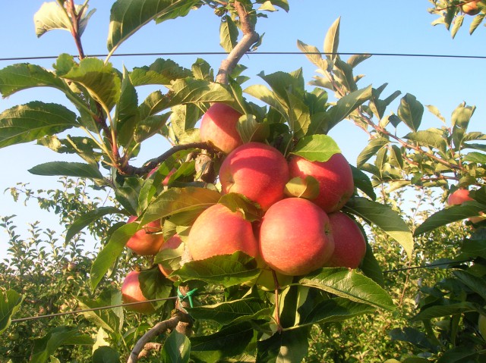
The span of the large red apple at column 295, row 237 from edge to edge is seventy-six millimetres.
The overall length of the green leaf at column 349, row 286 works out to eighty-six millimetres.
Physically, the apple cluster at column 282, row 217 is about two hundred twenty millimetres in length.
